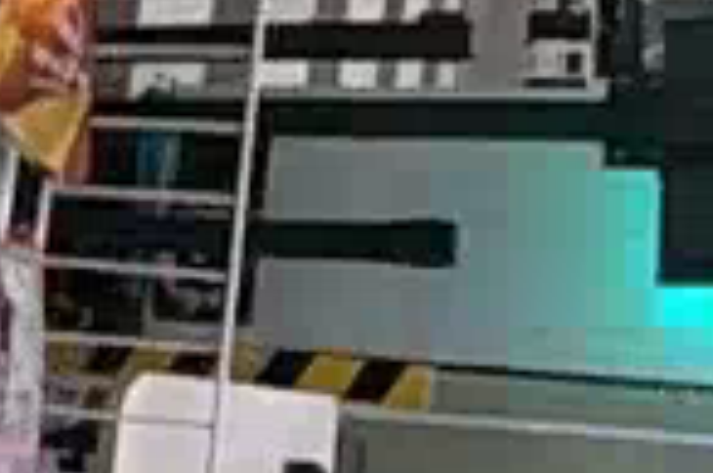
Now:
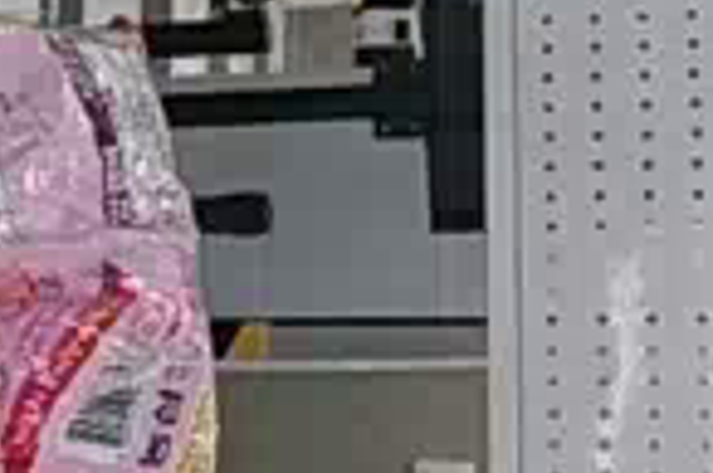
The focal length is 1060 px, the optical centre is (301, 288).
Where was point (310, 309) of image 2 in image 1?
[488, 356]
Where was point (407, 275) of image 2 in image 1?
[615, 326]
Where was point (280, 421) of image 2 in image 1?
out of view
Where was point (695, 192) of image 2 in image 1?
out of view
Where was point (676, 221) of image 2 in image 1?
out of view
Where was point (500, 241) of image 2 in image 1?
out of view
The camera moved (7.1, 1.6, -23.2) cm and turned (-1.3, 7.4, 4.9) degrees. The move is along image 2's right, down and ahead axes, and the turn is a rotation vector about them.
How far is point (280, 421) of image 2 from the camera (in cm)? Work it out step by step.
Match in image 1: out of view, so can't triangulate
Estimated depth ≈ 214.2 cm
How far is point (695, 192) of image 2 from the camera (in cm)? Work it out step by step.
Match in image 1: out of view, so can't triangulate
Estimated depth ≈ 53.4 cm
